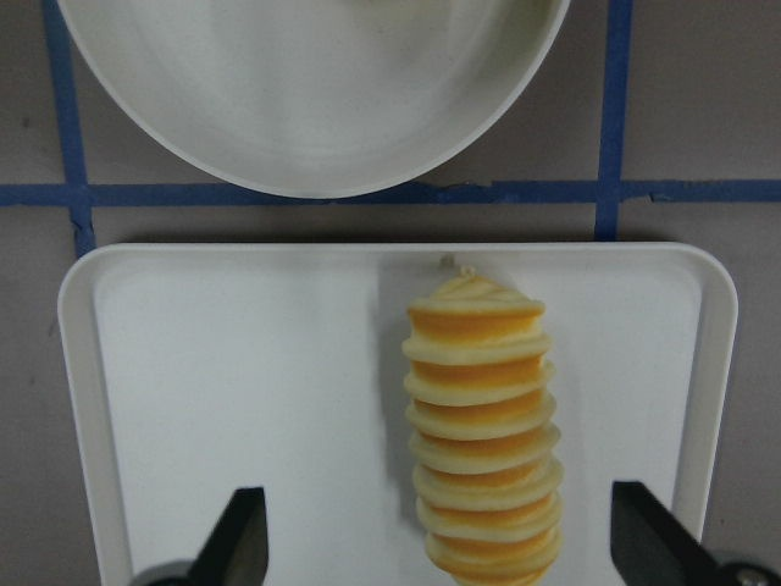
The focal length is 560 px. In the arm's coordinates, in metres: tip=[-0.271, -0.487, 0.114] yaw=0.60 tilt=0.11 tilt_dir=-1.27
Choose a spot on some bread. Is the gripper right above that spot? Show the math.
Bread: pixel (478, 427)
Spot straight below the gripper: (428, 396)
Offset right in the image ≈ 0.020 m
Offset up in the image ≈ -0.013 m
Image right, in the arm's axes = (cos(yaw), sin(yaw)) = (cos(0.60), sin(0.60)) = (0.825, 0.565)
Image up, in the arm's axes = (-sin(yaw), cos(yaw)) = (-0.565, 0.825)
Move = offset right × image right + offset up × image up = 0.020 × (0.825, 0.565) + (-0.013) × (-0.565, 0.825) = (0.024, 0.001) m
Goal = tip + move = (-0.271, -0.487) + (0.024, 0.001) = (-0.247, -0.486) m
Length of the move = √(0.024² + 0.001²) = 0.024 m
Lined up (within 0.02 m)? 0.024 ≥ 0.02, so no
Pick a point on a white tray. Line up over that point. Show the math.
White tray: pixel (245, 368)
Spot straight below the gripper: (428, 396)
Offset right in the image ≈ -0.088 m
Offset up in the image ≈ 0.000 m
Image right, in the arm's axes = (cos(yaw), sin(yaw)) = (cos(0.60), sin(0.60)) = (0.825, 0.565)
Image up, in the arm's axes = (-sin(yaw), cos(yaw)) = (-0.565, 0.825)
Move = offset right × image right + offset up × image up = -0.088 × (0.825, 0.565) + 0.000 × (-0.565, 0.825) = (-0.073, -0.050) m
Goal = tip + move = (-0.271, -0.487) + (-0.073, -0.050) = (-0.344, -0.537) m
Length of the move = √((-0.073)² + (-0.050)²) = 0.088 m
Lined up already (within 0.02 m)? 0.088 ≥ 0.02, so no
